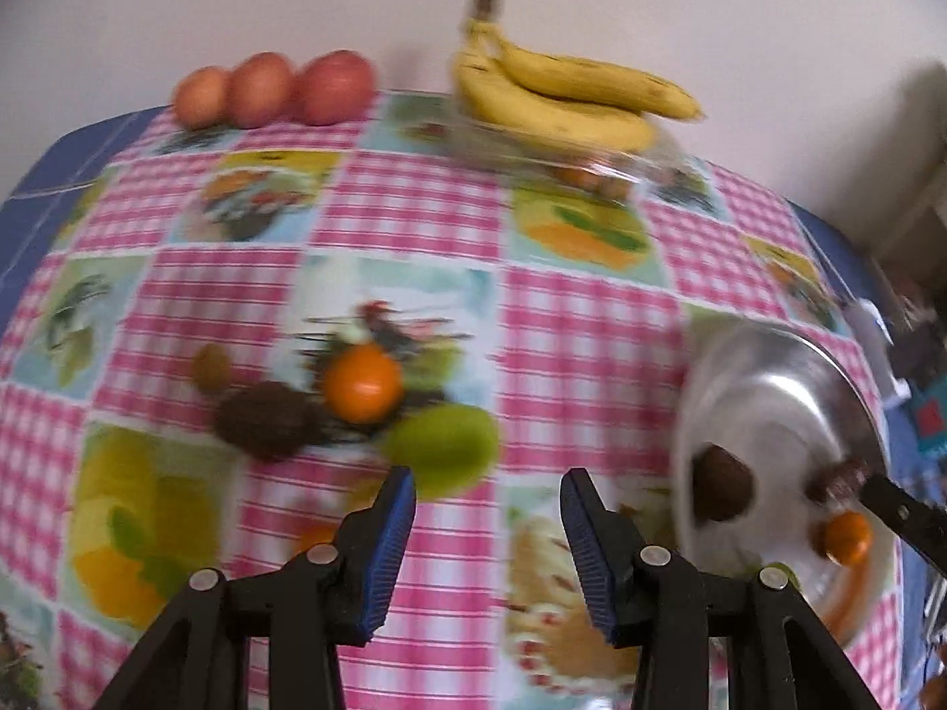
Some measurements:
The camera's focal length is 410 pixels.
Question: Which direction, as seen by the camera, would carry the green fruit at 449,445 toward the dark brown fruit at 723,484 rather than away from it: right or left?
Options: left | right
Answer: right

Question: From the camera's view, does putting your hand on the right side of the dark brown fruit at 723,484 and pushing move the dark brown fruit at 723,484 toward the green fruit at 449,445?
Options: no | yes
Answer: yes

